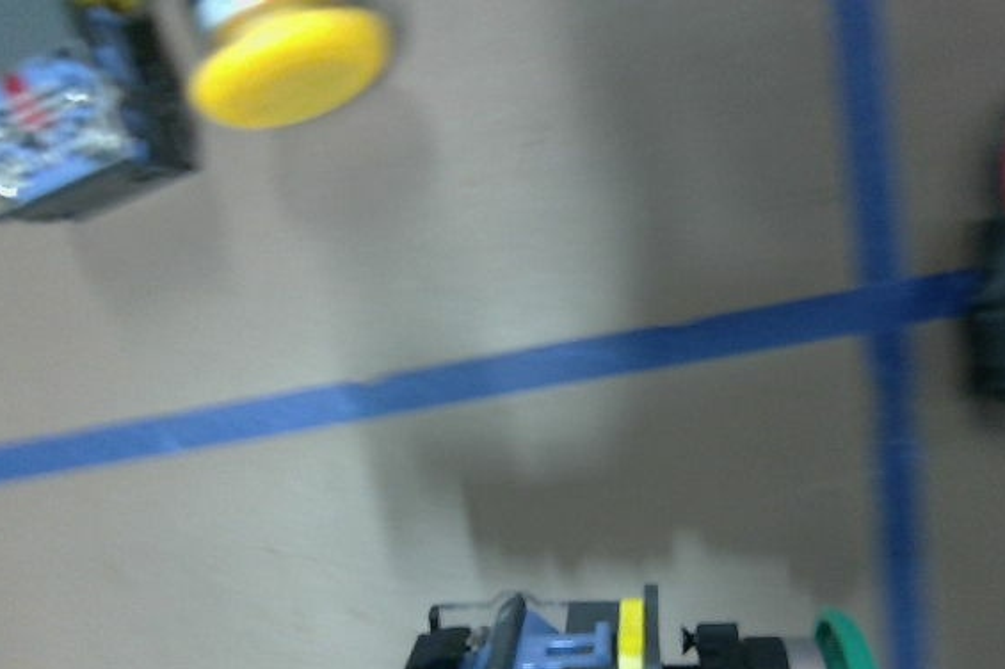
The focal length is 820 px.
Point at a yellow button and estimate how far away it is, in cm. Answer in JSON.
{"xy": [296, 63], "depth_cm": 15.0}
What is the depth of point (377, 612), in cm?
20.8
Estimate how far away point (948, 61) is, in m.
0.173
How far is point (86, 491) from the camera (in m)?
0.206
